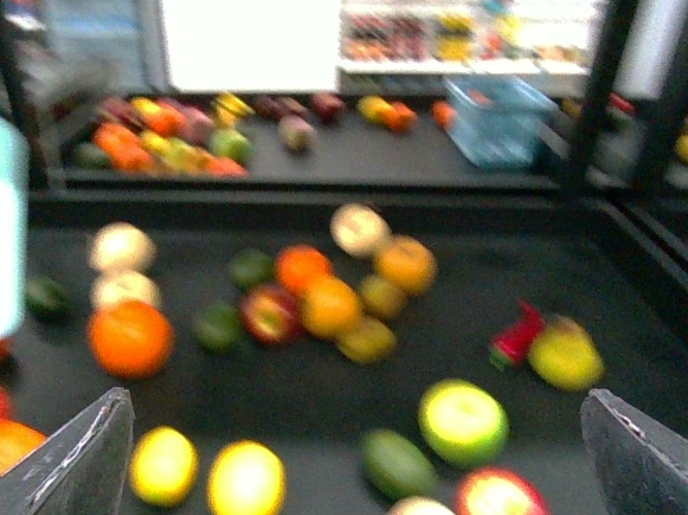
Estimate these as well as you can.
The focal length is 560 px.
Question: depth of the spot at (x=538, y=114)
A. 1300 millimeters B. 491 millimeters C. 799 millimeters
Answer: A.

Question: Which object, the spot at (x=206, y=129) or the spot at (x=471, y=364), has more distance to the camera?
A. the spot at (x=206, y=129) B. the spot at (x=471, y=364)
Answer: A.

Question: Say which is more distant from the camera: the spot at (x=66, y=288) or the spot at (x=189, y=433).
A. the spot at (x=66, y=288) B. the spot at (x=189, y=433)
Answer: A.

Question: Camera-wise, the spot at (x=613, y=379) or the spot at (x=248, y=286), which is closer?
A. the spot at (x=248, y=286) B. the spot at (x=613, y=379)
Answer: B.

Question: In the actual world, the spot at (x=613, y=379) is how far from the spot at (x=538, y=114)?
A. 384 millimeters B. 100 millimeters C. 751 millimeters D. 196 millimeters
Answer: C.

